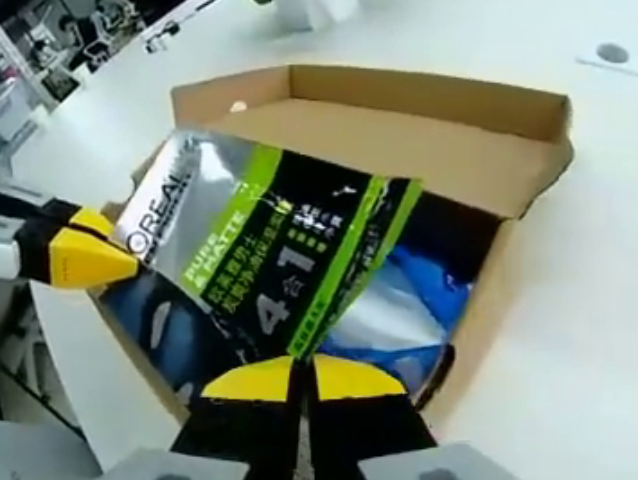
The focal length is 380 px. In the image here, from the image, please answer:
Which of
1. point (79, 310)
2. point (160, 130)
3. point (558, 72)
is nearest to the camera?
point (558, 72)

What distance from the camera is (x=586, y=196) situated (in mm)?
226

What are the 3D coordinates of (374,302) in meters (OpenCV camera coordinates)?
(0.027, 0.031, 0.185)

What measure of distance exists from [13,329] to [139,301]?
1.969 metres

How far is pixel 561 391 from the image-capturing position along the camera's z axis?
17.0 cm

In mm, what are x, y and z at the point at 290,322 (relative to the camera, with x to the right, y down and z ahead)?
(-10, 30, 136)

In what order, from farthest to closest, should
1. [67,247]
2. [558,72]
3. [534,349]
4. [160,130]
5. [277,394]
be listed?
[160,130] > [558,72] > [534,349] > [67,247] > [277,394]

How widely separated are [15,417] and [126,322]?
6.518 ft

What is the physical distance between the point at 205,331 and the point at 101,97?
103.7 cm

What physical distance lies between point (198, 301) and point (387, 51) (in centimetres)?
40.9

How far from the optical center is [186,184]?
18.1 centimetres

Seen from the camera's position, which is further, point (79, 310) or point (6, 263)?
point (79, 310)

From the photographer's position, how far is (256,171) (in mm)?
163

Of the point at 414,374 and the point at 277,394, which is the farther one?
the point at 414,374

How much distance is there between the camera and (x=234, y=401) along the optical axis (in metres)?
0.084

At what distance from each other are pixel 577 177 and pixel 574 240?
2.27 inches

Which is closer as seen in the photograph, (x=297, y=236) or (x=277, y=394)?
(x=277, y=394)

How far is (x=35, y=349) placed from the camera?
55.89 inches

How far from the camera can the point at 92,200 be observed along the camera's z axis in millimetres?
516

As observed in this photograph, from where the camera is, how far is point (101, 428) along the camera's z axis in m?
0.265

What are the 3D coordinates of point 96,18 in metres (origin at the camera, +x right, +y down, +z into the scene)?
(-3.236, -3.108, 4.088)

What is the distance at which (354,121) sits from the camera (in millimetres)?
326

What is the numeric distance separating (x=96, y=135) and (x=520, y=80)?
795 mm
